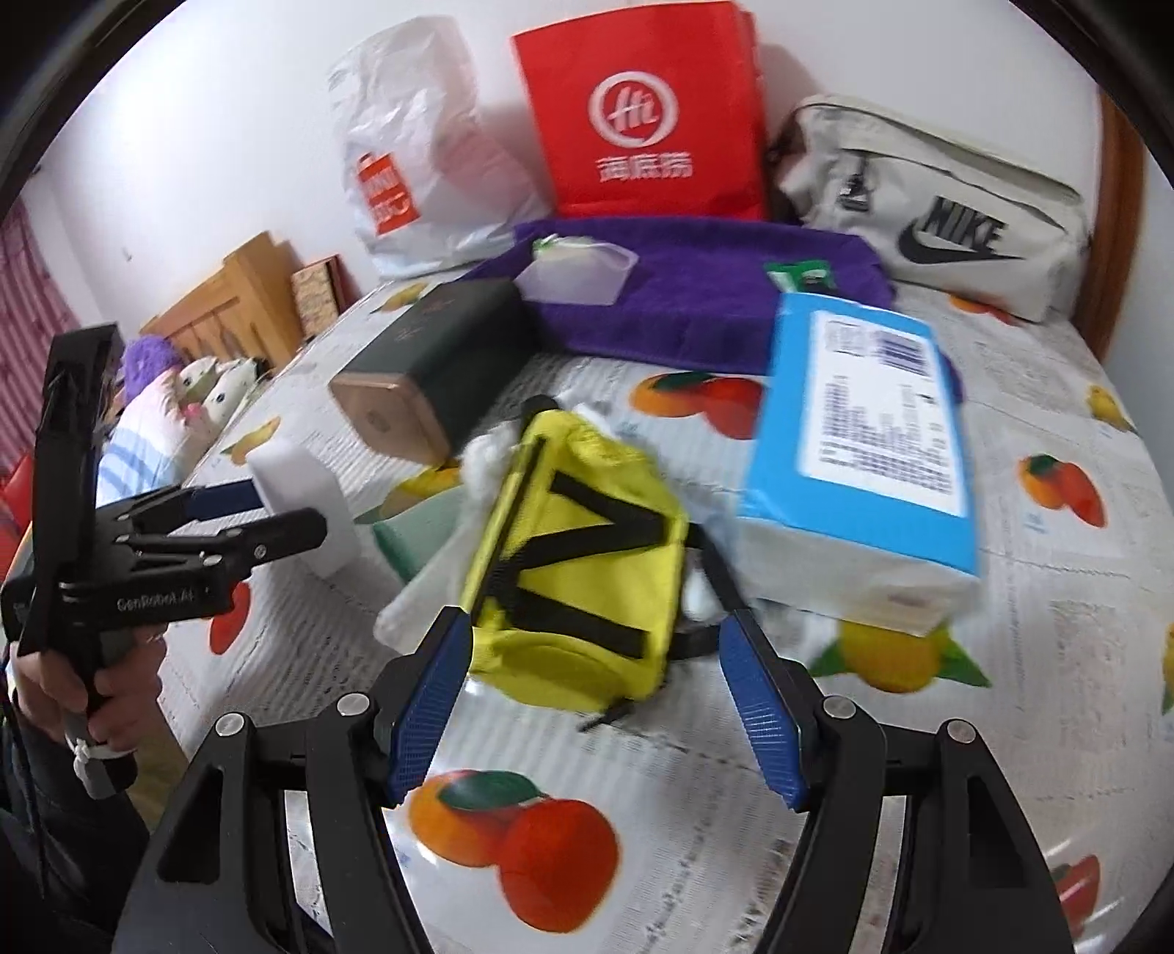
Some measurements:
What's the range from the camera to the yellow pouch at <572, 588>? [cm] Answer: About 15.5 cm
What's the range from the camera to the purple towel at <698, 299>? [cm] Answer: About 32.8 cm
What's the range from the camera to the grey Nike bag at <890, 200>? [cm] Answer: About 27.9 cm
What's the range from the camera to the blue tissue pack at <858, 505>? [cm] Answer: About 12.9 cm
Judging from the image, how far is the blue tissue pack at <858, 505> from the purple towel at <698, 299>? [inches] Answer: About 10.1 in
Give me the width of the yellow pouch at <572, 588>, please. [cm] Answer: About 7.5 cm
